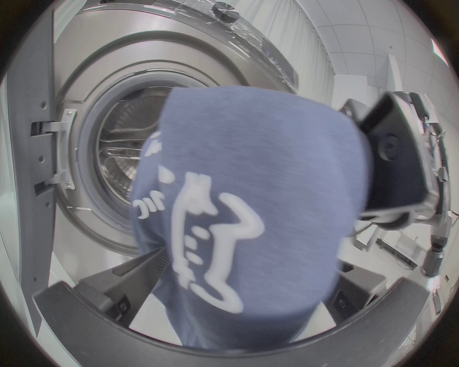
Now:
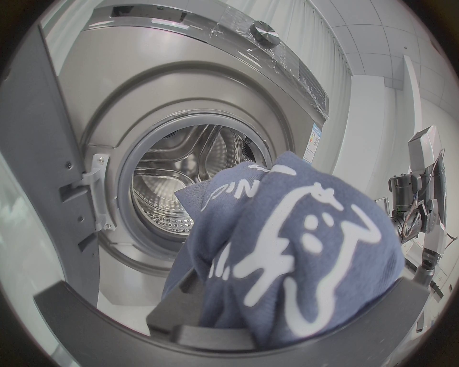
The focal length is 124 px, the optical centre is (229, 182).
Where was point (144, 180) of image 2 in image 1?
[117, 161]
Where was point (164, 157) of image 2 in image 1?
[138, 136]
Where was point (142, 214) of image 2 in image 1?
[105, 184]
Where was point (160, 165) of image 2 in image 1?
[135, 146]
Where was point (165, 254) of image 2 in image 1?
[122, 224]
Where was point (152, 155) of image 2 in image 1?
[127, 134]
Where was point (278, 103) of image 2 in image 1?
[239, 68]
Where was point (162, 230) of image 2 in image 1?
[124, 203]
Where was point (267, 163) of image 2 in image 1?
hidden
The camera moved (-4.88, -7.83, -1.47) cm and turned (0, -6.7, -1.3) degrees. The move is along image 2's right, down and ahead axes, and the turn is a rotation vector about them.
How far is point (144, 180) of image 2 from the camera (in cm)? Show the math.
Match in image 1: (117, 161)
Lens distortion: too large to triangulate
Depth ~ 42.2 cm
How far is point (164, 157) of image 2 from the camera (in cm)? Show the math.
Match in image 1: (138, 136)
Lens distortion: too large to triangulate
Depth ~ 42.1 cm
